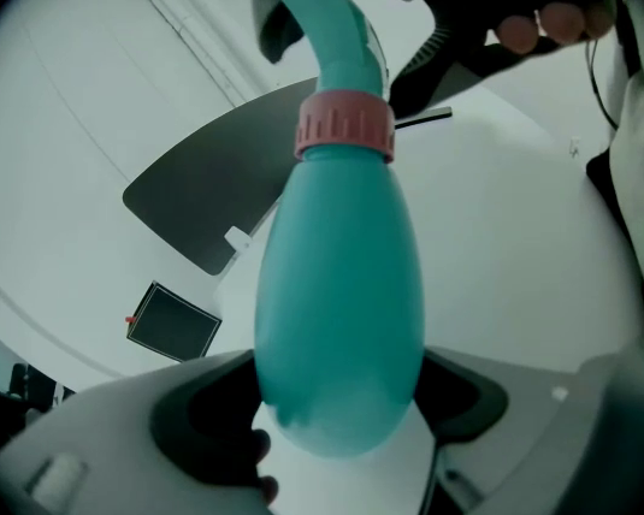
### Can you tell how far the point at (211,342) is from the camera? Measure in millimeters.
Roughly 241 millimeters.

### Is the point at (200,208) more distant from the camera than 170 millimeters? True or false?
True

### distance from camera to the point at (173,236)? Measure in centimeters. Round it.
It's about 27 centimeters away.

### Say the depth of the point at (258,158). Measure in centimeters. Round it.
Close to 39 centimeters.

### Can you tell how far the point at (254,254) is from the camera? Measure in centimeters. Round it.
34 centimeters or so.

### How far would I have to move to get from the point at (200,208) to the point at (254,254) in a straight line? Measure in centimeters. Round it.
I'd say 14 centimeters.

